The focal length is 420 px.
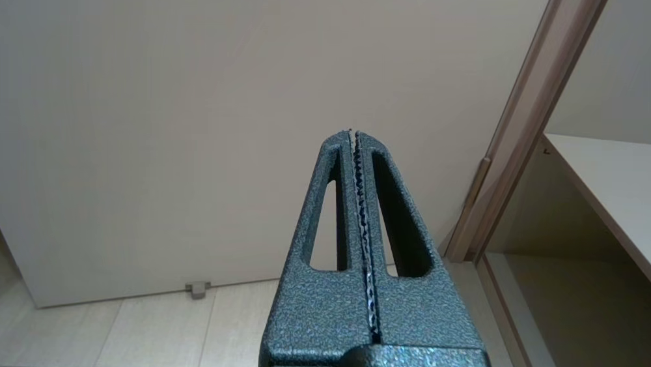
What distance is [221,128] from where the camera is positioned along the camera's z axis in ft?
2.127

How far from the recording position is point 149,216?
28.00 inches

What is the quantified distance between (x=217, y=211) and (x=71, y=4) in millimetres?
389

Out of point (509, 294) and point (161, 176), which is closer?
point (161, 176)

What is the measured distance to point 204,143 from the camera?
2.154 ft

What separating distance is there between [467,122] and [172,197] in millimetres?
539

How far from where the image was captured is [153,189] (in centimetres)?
68.3

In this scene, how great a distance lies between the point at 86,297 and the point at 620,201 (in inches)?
36.35

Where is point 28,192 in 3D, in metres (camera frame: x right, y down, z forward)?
(-0.459, 0.014, 0.625)

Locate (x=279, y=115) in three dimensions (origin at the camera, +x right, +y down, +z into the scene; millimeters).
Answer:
(-73, -109, 659)

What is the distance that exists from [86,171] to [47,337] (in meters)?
0.372

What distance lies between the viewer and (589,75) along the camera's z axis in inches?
27.15

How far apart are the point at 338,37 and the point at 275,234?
399 millimetres

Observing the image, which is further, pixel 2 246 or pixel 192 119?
pixel 2 246

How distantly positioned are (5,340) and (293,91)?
70.5 centimetres

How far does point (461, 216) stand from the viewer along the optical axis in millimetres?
935

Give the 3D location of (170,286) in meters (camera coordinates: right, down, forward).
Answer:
(-0.311, 0.206, 0.832)

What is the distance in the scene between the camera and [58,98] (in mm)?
557

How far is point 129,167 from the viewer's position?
2.121 ft

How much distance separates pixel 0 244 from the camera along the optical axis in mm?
931

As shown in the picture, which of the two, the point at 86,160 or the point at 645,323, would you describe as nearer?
the point at 86,160
